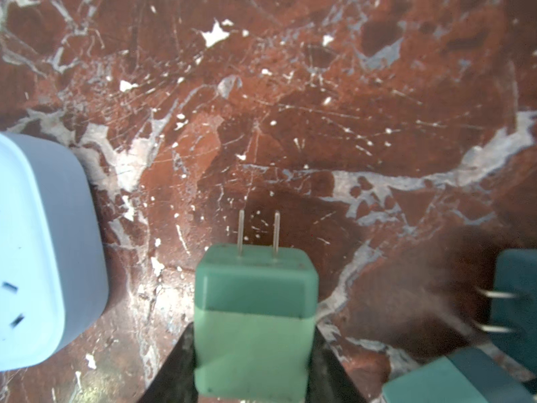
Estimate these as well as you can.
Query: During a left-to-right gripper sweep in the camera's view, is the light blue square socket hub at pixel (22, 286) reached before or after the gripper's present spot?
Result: before
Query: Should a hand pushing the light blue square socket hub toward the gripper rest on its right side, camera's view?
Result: no
